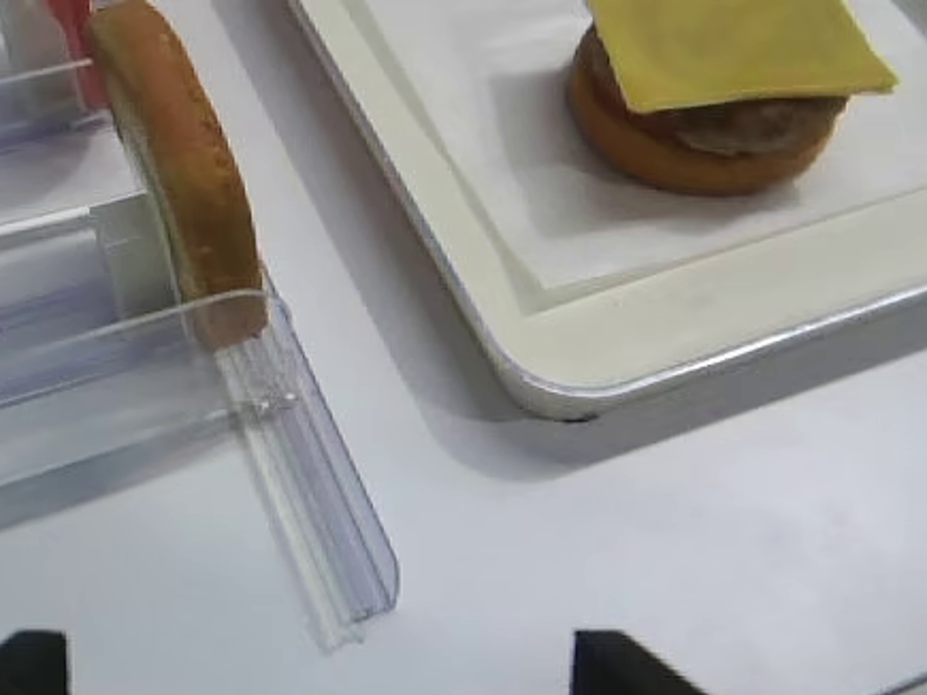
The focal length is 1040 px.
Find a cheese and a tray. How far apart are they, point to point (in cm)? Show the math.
Cheese: at (678, 52), depth ≈ 34.2 cm
Tray: at (574, 352), depth ≈ 32.4 cm
Difference in the image plane ≈ 10.6 cm
Depth difference = 34.2 − 32.4 = 1.8 cm
Distance = √(difference in the image plane² + depth difference²) = √(10.6² + 1.8²) = 10.8 cm
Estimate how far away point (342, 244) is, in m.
0.362
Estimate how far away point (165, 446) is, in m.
0.319
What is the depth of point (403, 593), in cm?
29.3
